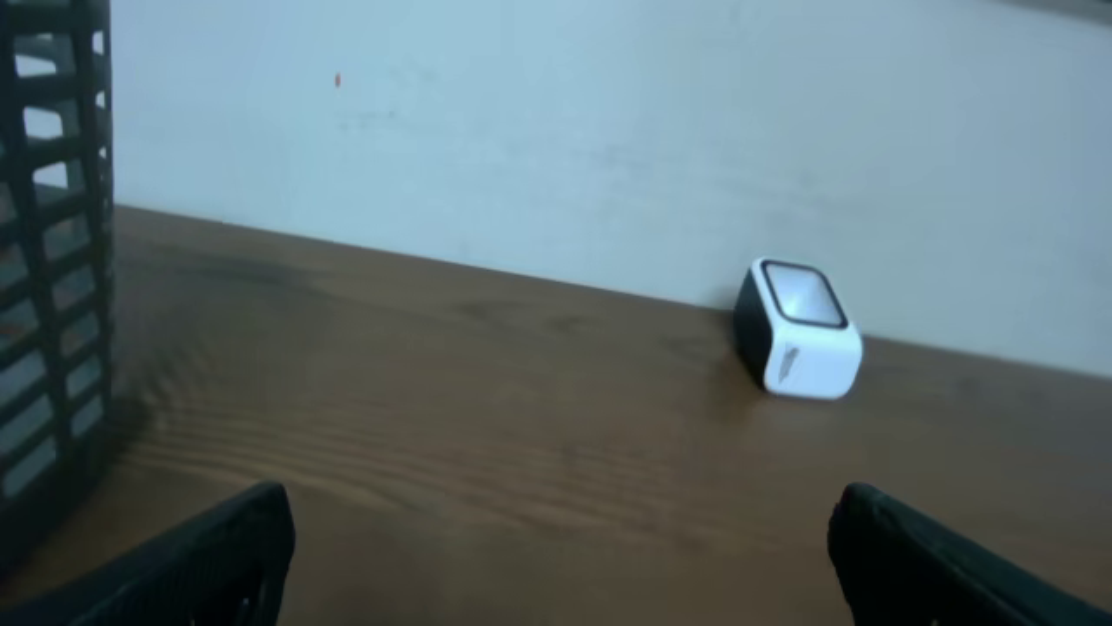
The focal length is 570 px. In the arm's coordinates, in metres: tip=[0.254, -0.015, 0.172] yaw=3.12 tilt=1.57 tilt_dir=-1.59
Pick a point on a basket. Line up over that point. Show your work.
Basket: pixel (56, 79)
Where the gripper would land: below the picture
Error right in the picture ≈ -0.199 m
Error up in the picture ≈ 0.158 m
Picture right, in the arm's axes = (cos(yaw), sin(yaw)) = (cos(3.12), sin(3.12)) = (-1.000, 0.022)
Picture up, in the arm's axes = (-sin(yaw), cos(yaw)) = (-0.022, -1.000)
Move = error right · picture right + error up · picture up = -0.199 · (-1.000, 0.022) + 0.158 · (-0.022, -1.000) = (0.196, -0.162) m
Goal = tip + move = (0.254, -0.015) + (0.196, -0.162) = (0.450, -0.177) m
Length of the move = √(0.196² + (-0.162)²) = 0.254 m
Lined up before the move (within 0.02 m)? 0.254 ≥ 0.02, so no
